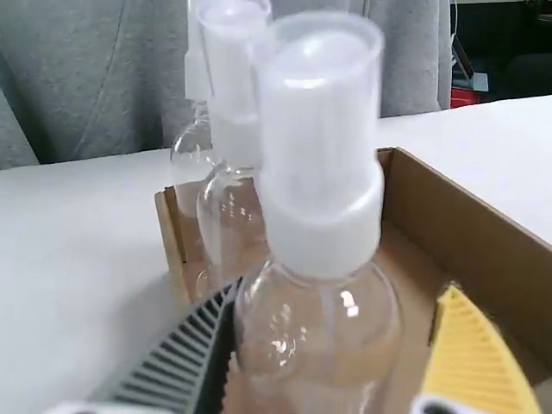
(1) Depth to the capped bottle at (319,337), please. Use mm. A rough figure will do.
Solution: 94 millimetres
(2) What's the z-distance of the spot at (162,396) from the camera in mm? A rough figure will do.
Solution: 78 millimetres
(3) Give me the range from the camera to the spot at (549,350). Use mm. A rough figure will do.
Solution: 177 millimetres
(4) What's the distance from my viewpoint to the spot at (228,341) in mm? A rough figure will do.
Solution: 102 millimetres
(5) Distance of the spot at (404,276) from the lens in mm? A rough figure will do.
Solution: 239 millimetres
